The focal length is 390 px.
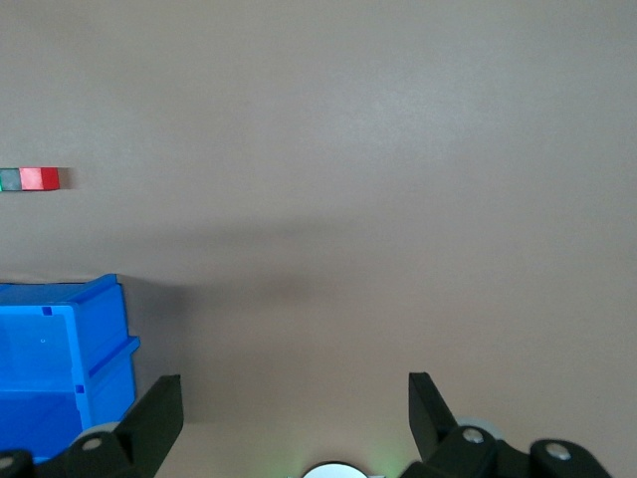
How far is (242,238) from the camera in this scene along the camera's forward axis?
62.6cm

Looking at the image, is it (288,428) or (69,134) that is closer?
(69,134)

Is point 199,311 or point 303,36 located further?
point 199,311

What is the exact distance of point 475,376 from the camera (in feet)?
2.131

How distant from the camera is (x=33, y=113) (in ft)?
1.987

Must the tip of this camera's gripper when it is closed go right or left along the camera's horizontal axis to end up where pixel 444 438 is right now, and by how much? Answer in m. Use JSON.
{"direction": "right", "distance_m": 0.046}

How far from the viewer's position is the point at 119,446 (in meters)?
0.104

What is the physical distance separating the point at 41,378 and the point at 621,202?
3.331 ft

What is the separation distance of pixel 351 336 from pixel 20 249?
1.925 ft

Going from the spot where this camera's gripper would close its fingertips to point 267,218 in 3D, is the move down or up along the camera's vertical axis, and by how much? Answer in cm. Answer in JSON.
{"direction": "up", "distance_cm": 9.5}

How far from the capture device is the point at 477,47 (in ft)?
1.786

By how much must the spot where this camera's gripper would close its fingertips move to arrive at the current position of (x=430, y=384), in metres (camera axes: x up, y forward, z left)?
(0.009, -0.030, -0.049)

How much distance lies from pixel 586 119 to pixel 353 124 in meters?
0.338

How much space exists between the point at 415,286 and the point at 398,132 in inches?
9.56

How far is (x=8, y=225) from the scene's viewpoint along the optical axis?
0.648 m

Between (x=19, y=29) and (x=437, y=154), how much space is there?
0.661 m

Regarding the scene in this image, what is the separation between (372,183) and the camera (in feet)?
1.950

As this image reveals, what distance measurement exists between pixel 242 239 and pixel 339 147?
213 millimetres

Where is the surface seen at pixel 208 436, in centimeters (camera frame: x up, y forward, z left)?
(-36.3, 70.9, 20.9)

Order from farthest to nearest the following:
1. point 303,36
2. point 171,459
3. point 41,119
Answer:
point 171,459 > point 41,119 > point 303,36

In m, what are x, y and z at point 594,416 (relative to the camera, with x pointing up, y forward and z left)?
(-0.300, 0.651, -0.467)

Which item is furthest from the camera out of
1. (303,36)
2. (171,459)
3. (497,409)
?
(171,459)

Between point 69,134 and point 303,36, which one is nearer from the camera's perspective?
point 303,36

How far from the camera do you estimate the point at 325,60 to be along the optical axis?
1.841 ft

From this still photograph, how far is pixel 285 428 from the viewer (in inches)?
27.33

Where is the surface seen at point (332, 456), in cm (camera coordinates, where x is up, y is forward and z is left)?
(-39.5, 69.9, -2.2)

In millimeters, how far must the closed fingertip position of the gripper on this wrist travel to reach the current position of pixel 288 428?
602
